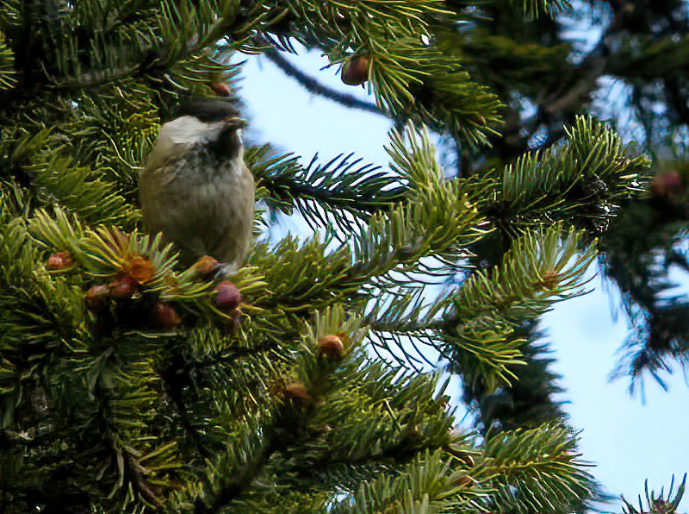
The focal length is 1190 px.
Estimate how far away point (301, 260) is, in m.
0.495
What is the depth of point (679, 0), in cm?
79.4
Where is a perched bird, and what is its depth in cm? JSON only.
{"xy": [201, 183], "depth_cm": 58.2}
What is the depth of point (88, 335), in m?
0.449
